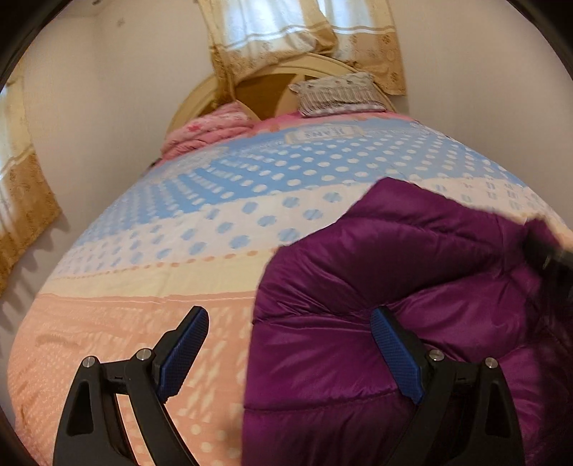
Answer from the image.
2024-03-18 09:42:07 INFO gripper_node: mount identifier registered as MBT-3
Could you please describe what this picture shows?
The picture shows a bedroom in which a puffy purple garment or similar item lies in front of a bed with a patterned cover, with black gripper fingers visible at the lower edge.
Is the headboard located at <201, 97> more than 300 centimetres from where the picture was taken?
no
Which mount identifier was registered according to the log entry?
MBT-3
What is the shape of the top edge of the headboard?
The top edge of the headboard is curved like an arch.
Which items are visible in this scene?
A bed with a patterned cover, pillows, a headboard, curtains, a puffy purple item and black gripper fingers are visible.
